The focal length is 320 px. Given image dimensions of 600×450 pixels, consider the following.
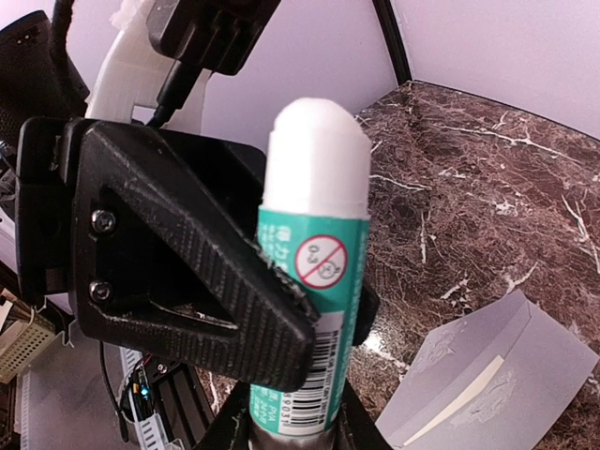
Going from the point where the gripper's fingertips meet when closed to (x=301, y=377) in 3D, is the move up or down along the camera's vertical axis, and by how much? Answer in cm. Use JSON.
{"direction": "up", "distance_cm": 2.5}

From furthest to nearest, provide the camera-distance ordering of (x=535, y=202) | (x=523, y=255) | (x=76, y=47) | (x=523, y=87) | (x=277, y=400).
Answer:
(x=523, y=87)
(x=76, y=47)
(x=535, y=202)
(x=523, y=255)
(x=277, y=400)

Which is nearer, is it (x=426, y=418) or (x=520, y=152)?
(x=426, y=418)

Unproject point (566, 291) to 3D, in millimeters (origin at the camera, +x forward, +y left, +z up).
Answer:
(260, -306, -73)

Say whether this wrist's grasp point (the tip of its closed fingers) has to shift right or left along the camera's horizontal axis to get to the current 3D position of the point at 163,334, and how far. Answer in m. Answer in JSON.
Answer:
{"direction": "left", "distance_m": 0.030}

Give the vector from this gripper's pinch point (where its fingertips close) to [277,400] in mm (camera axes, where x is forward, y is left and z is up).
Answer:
(-32, 3, 15)

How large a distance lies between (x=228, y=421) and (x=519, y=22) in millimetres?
651

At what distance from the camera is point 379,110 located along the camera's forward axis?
25.57 inches

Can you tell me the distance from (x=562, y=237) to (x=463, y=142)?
240 mm

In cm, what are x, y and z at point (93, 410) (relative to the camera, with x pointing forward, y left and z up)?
(40.0, 32.6, -30.4)

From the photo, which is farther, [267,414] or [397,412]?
[397,412]

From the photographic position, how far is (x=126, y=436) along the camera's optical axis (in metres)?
0.343

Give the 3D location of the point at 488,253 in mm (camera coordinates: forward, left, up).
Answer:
(338, -239, -34)

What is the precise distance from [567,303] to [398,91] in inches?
22.84

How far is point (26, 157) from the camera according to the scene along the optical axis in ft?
0.241

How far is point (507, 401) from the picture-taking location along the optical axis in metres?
0.225

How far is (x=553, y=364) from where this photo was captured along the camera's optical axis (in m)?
0.223

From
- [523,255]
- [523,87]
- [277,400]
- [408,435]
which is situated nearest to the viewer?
[277,400]

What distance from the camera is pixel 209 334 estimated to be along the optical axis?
2.46 inches

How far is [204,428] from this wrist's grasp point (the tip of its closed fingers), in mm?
325

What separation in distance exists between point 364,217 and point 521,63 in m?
0.626

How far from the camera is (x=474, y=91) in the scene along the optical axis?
57.8 cm

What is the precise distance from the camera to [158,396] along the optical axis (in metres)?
0.384

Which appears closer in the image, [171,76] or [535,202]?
[171,76]

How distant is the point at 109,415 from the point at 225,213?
0.511m

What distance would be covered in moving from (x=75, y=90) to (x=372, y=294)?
6.17 inches

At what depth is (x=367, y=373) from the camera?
310mm
